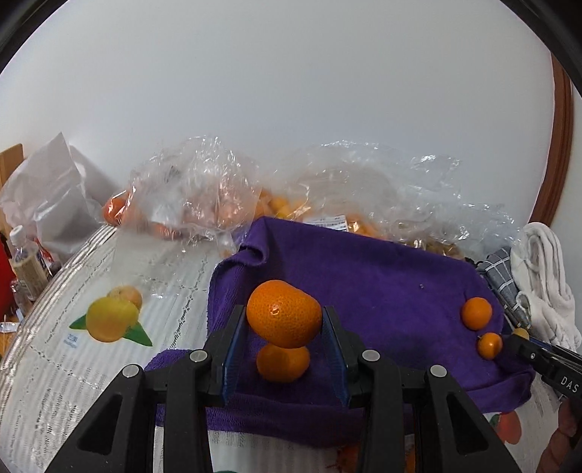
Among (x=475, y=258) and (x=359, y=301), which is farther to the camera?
(x=475, y=258)

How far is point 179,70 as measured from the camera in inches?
10.88

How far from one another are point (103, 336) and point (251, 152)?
317mm

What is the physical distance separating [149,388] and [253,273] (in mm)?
143

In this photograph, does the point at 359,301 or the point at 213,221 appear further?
the point at 213,221

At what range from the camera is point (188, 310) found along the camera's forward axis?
180 mm

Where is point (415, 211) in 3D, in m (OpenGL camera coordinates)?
(0.184, 0.039, -0.308)

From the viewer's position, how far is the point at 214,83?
29.4cm

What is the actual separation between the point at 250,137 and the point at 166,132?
5.97 inches

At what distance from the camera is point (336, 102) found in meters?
0.312

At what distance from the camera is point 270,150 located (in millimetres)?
344

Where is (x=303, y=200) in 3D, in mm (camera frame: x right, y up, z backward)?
(16, 45, -292)

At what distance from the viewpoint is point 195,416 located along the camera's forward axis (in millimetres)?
44

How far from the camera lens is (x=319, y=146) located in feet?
1.080

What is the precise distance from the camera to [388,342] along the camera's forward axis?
0.595ft

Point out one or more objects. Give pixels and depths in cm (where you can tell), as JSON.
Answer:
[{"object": "bottle", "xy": [23, 261]}, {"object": "purple towel", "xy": [382, 270], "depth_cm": 27.4}, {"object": "mandarin", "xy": [283, 313], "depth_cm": 10.0}, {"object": "bench", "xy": [61, 353]}]

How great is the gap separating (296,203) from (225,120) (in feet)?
0.597
